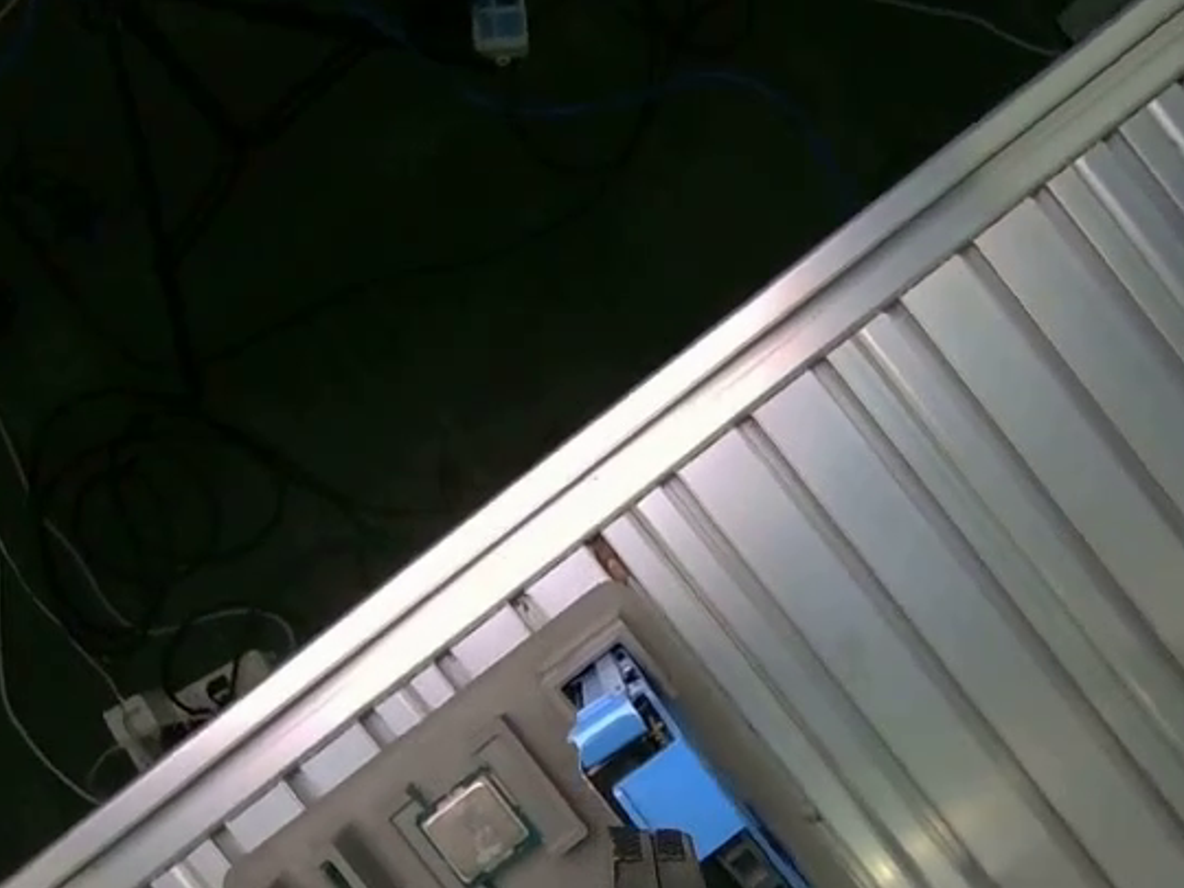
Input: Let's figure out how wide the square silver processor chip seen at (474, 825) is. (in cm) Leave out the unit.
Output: 3.2
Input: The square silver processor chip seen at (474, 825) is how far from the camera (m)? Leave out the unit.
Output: 0.340
